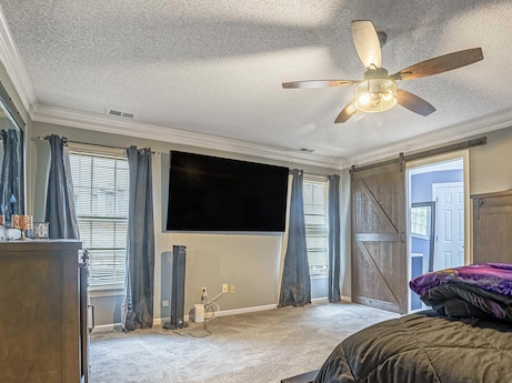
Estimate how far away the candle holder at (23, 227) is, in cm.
225.8
